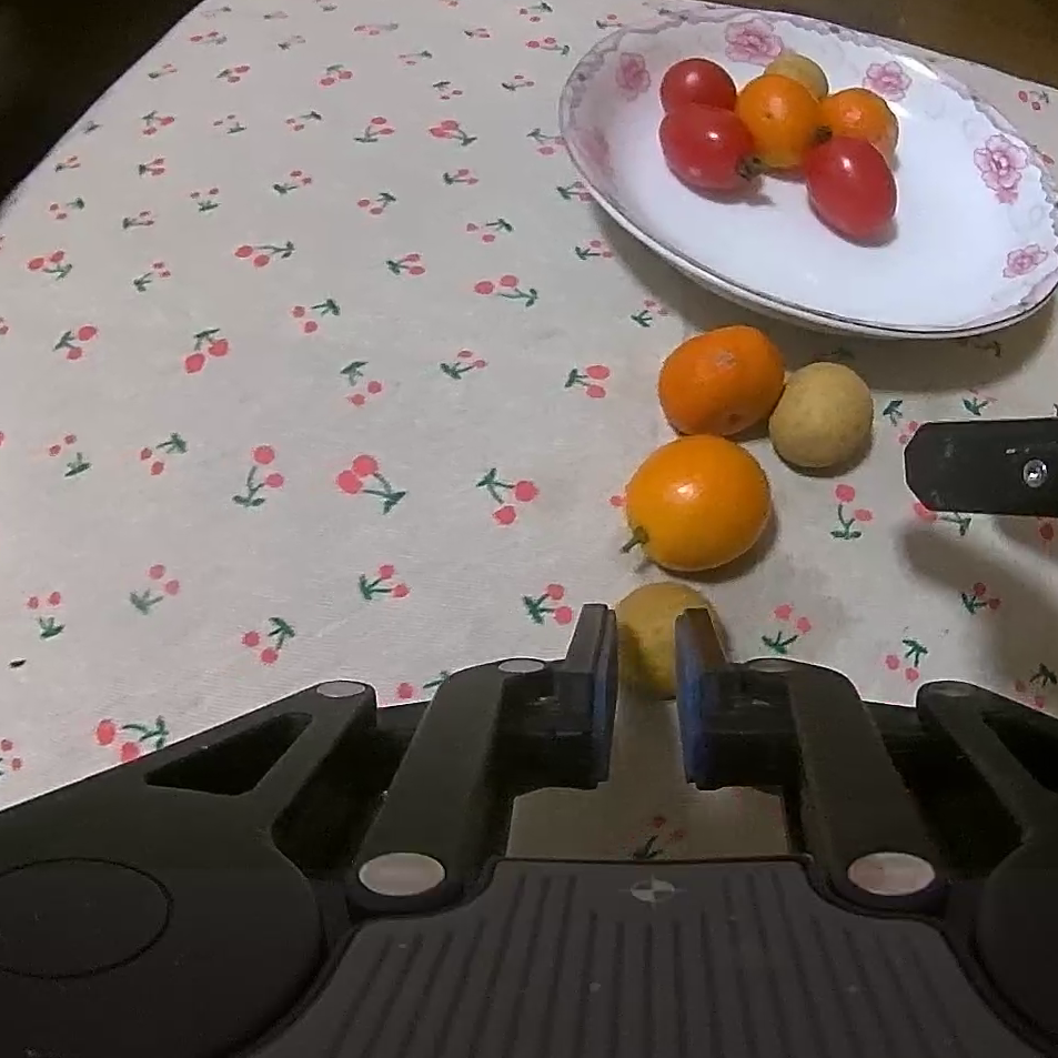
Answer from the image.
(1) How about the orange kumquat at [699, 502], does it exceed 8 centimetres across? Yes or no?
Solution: No.
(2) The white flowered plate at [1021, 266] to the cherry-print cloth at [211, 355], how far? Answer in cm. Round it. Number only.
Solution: 27
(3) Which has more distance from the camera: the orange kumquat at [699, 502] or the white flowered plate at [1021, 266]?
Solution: white flowered plate
